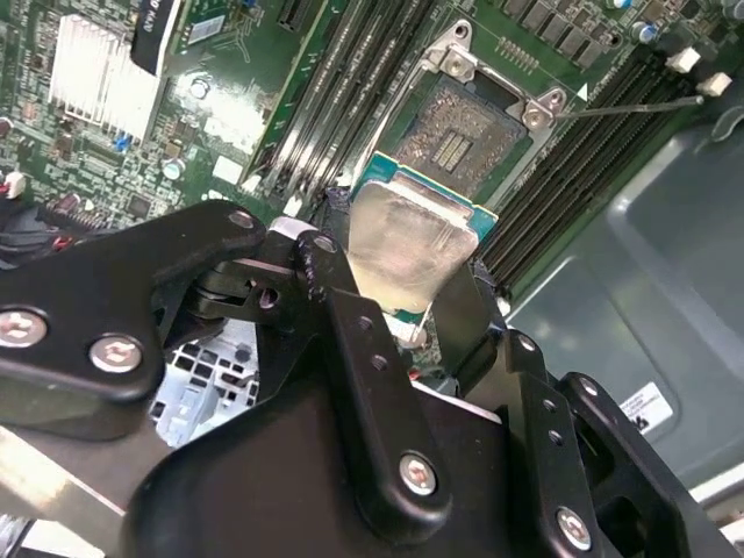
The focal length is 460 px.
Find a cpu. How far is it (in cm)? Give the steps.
Pixel: (407, 244)
Endpoints: (349, 212), (455, 270)
Size in pixels = sqrt((455 - 349)^2 + (270 - 212)^2) = 121 px
Physical size ≈ 4.0 cm
Distance from the camera = focal length * physical size / size in pixels = 460 * 4.0 / 121 = 15.2 cm
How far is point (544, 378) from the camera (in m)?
0.108
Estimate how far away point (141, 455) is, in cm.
6.0
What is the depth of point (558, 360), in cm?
23.5
